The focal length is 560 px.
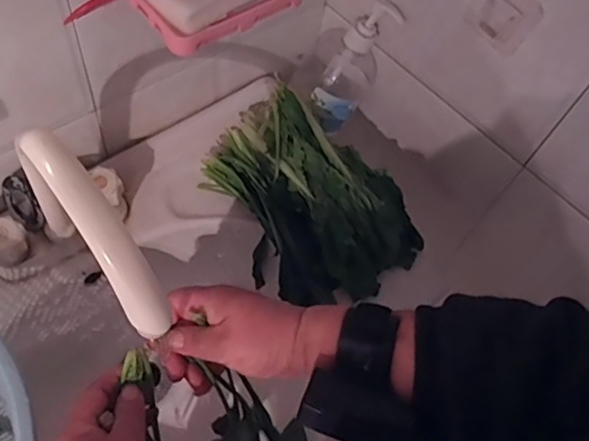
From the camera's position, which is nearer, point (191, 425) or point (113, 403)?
point (113, 403)

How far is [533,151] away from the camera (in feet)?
1.772

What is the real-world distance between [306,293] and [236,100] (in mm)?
248

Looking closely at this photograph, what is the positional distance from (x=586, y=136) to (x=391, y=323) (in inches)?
9.64

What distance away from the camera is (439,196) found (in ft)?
2.206

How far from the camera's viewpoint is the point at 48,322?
0.550m

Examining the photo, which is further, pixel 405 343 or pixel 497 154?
pixel 497 154

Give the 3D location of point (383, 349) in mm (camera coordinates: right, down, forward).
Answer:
(57, 83, 379)

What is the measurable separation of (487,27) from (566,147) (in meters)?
0.126

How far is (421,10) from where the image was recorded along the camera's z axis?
1.787ft

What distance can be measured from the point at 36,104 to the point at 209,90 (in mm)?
208

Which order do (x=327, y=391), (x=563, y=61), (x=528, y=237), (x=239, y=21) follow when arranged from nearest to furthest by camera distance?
1. (x=327, y=391)
2. (x=239, y=21)
3. (x=563, y=61)
4. (x=528, y=237)

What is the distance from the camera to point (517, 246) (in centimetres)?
61.8

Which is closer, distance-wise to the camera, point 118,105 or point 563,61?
point 563,61

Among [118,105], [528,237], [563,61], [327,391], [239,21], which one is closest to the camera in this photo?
[327,391]

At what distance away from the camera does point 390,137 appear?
0.691 metres

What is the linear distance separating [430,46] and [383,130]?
0.149 metres

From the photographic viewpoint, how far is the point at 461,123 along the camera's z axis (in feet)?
1.939

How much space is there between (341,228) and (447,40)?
8.25 inches

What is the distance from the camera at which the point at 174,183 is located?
606mm

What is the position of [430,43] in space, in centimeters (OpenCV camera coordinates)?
(13.5, -17.9, 55.9)

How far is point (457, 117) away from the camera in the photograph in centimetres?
59.0

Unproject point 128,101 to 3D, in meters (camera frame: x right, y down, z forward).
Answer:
(-0.170, -0.121, 0.547)
